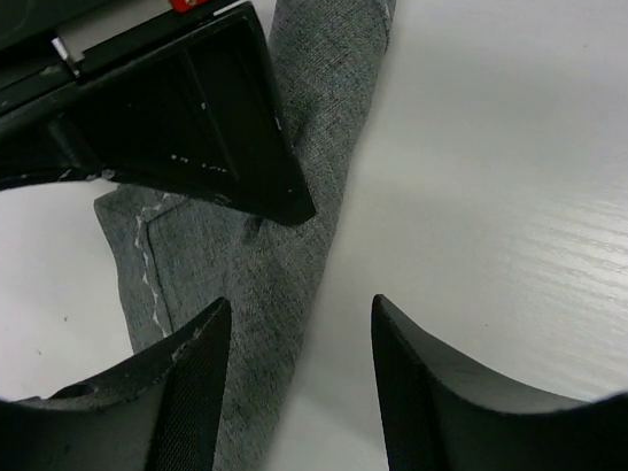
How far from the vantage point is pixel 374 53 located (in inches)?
7.60

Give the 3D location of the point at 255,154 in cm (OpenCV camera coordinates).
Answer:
(-2.0, -2.7, 15.4)

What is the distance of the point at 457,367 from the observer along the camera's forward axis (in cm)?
9.2

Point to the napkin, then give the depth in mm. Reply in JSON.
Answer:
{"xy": [331, 99], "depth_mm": 182}

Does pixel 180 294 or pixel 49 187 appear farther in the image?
pixel 49 187

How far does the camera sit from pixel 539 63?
182mm

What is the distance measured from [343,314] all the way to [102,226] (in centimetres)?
14.6

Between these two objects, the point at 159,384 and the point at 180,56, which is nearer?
the point at 159,384

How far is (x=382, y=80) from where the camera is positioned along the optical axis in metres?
0.207

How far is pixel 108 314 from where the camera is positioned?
0.247m

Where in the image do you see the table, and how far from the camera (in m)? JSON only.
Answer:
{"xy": [525, 202], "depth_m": 0.175}

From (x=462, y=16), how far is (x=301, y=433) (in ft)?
0.634

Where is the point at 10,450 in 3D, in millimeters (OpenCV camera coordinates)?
(-30, 21, 43)

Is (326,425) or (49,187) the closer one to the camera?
(326,425)

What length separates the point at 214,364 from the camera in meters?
0.117

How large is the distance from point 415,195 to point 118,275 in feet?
0.528

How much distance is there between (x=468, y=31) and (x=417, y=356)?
0.512 feet

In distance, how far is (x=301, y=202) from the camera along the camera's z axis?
0.174 m

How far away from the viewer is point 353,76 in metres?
0.186
